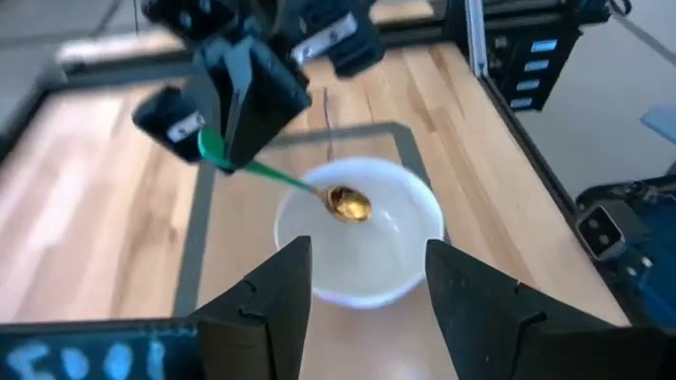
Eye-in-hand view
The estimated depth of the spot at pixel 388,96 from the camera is 52.8 cm.
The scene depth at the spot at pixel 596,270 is 33.6 cm.
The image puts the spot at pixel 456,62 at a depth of 57.1 cm.
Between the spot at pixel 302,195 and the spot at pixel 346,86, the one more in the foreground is the spot at pixel 302,195.
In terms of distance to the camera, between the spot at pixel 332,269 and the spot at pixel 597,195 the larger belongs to the spot at pixel 597,195.
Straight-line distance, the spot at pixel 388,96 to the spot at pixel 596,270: 34.8 cm.
